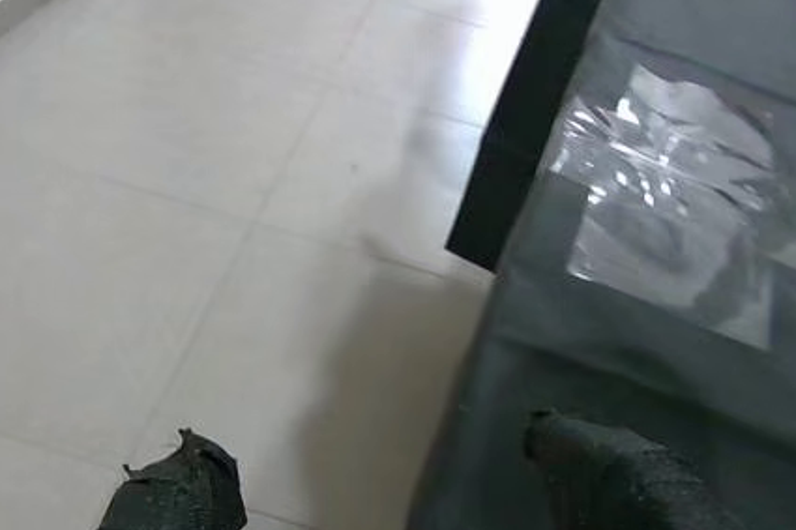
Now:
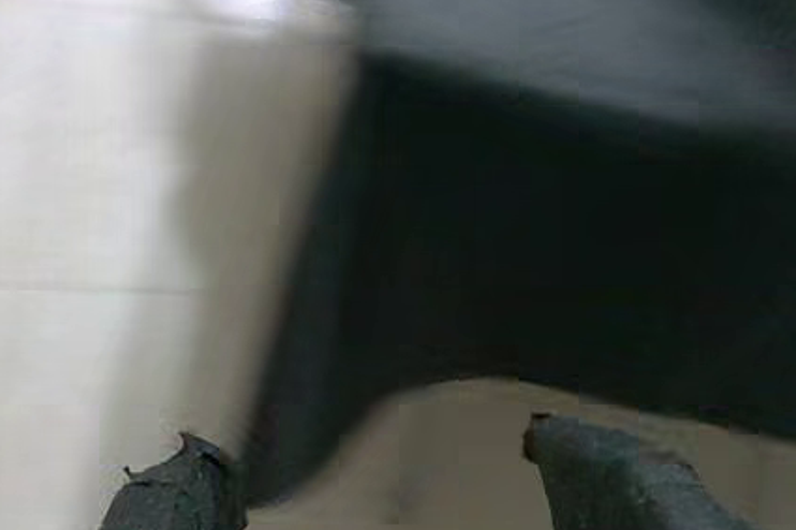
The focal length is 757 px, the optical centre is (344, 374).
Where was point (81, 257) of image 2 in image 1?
hidden
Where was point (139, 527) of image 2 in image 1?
on the gripper
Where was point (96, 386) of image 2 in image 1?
out of view
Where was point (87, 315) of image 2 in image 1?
hidden
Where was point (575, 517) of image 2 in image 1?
on the gripper
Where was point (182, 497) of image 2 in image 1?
on the gripper
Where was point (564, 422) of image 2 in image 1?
on the gripper
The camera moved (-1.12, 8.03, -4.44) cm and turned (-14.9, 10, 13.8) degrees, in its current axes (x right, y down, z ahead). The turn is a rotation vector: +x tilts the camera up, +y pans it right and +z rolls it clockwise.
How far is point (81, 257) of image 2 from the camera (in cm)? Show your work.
In image 1: hidden, so can't triangulate
Estimated depth ≈ 93.2 cm
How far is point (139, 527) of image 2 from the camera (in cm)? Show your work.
In image 1: it moves with the camera, so can't triangulate
Estimated depth ≈ 7.6 cm
